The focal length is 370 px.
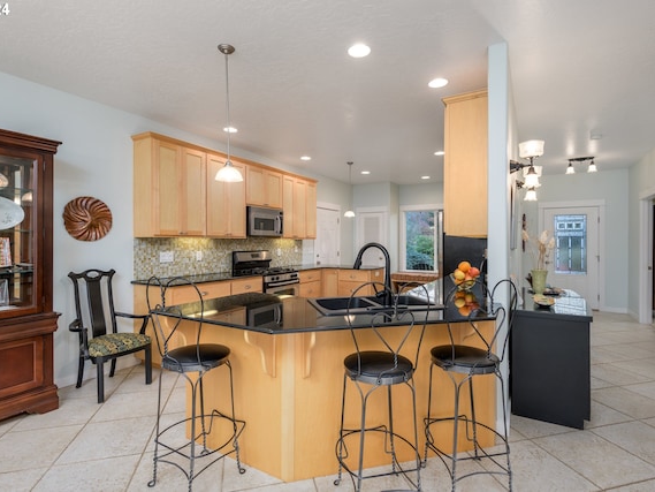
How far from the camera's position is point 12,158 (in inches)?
104

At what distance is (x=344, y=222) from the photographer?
784 cm

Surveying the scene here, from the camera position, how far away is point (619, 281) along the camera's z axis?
21.7 feet

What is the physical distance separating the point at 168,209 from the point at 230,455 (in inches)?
101

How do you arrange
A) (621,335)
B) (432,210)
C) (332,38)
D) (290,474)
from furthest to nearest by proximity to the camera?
(432,210)
(621,335)
(332,38)
(290,474)

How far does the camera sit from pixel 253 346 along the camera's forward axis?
6.87ft

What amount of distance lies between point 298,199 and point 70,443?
4.35 m

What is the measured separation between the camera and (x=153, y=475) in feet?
6.55

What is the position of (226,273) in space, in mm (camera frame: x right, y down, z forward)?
(-1345, 367, 4923)

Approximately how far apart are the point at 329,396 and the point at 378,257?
19.4 ft

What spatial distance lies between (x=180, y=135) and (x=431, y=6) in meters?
3.24

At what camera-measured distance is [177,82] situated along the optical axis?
3.05m

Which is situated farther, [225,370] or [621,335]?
[621,335]

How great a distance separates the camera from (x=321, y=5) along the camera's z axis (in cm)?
206

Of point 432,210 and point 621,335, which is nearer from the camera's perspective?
point 621,335

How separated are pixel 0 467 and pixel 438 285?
329 cm

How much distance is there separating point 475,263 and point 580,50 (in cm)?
167

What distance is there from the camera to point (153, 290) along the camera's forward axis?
371cm

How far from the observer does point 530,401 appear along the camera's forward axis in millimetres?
2720

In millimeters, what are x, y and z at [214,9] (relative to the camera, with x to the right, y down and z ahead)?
(-641, -1339, 2108)

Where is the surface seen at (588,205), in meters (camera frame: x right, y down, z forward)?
(4.76, -0.73, 6.80)

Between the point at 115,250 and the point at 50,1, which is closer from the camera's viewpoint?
the point at 50,1

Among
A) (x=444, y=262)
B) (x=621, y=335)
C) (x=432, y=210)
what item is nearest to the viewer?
(x=444, y=262)
